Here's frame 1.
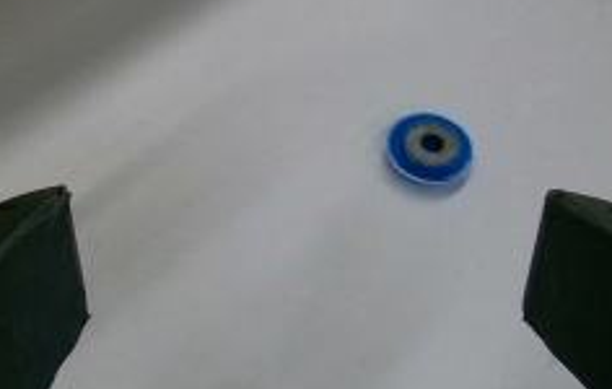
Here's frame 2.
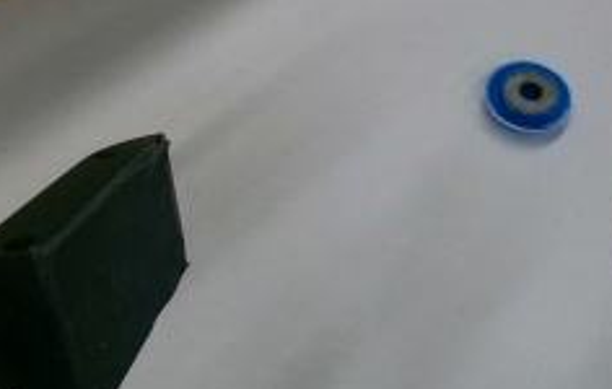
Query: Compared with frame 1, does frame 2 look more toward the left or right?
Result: left
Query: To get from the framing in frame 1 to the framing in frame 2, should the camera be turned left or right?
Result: left
